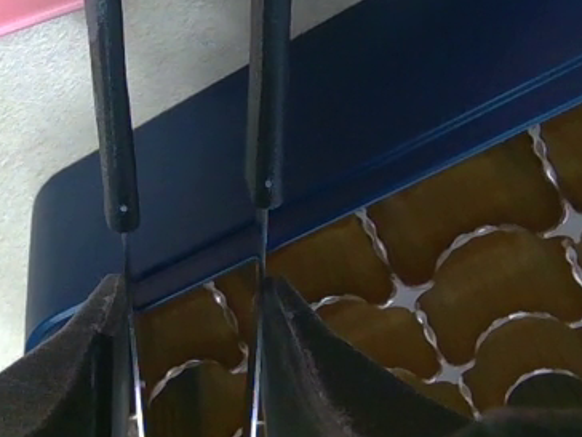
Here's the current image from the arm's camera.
1. Quick one: depth of the spot at pixel (239, 152)? In metres, please. A rough figure will do. Leave out the unit.
0.16
2. Any idea how far the spot at pixel (357, 338) is from the spot at pixel (310, 2)? In metres, please. A rough figure will do. Leave out the unit.
0.10
3. Guess how far the spot at pixel (310, 2) is from the lens. In metres, please. A rough figure will do. Leave out the unit.
0.17
4. Are the camera and the spot at pixel (235, 293) separated by more than 0.3 meters?
No
5. In this picture, how far from the camera is the spot at pixel (357, 338)? In metres, please. A rough figure will do. Leave out the unit.
0.22
